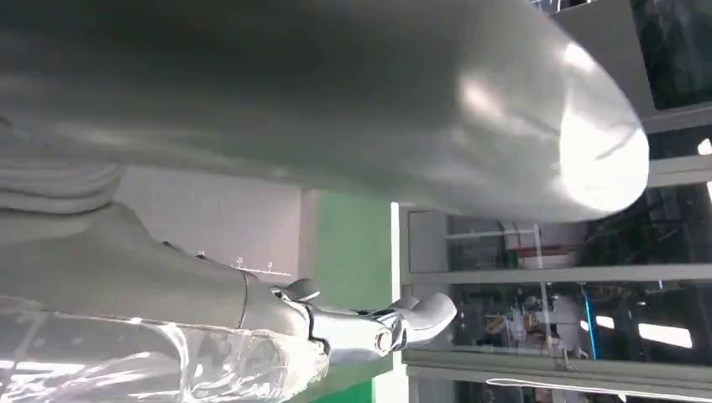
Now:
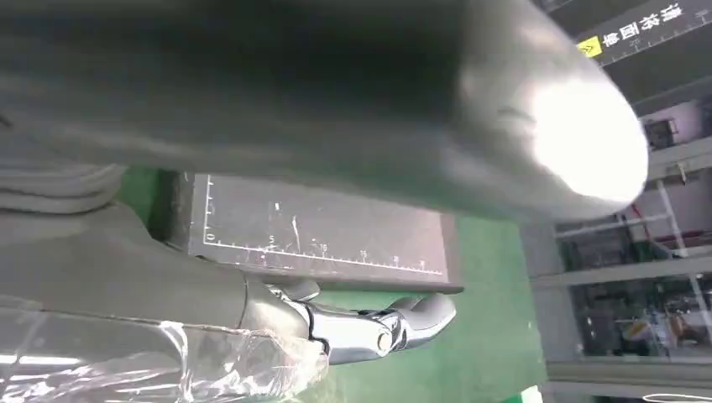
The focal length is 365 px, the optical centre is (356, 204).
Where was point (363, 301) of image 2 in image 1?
hidden
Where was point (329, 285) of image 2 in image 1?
hidden
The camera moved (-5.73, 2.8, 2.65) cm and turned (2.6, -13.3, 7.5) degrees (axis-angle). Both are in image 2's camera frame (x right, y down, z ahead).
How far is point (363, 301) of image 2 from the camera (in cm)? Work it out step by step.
Same point in image 1: hidden, so can't triangulate
Depth ~ 33.6 cm
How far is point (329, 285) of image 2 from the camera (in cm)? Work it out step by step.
Same point in image 1: hidden, so can't triangulate
Depth ~ 29.1 cm
